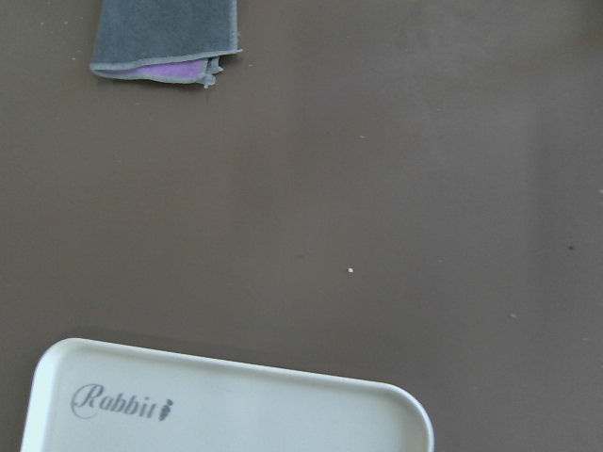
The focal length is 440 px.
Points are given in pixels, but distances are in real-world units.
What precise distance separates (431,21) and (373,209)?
0.16m

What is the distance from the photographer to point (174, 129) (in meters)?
0.37

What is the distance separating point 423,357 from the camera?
304mm

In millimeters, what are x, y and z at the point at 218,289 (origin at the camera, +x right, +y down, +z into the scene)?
(-66, 51, 343)

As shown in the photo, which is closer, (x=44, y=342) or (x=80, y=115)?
(x=44, y=342)

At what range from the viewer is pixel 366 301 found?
0.32 m

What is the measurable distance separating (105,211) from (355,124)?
0.731ft

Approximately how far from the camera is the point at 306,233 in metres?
0.34

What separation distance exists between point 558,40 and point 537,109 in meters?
0.06

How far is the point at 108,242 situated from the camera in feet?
1.21

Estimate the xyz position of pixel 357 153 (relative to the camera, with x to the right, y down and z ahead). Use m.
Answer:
(0.042, -0.055, 0.336)

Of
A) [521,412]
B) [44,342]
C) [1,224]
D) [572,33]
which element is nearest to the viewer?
[521,412]

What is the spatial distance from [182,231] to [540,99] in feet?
0.95

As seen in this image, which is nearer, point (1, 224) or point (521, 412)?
point (521, 412)

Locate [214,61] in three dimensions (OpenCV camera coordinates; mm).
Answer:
(-75, -138, 369)

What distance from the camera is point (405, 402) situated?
0.29 m

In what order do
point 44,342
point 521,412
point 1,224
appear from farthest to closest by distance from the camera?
point 1,224 → point 44,342 → point 521,412

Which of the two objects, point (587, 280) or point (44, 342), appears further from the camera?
point (44, 342)

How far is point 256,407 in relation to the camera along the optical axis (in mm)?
320

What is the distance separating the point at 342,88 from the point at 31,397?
349 mm

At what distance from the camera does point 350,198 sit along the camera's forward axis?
1.089ft

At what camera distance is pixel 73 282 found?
0.37m

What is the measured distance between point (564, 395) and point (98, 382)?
341 mm
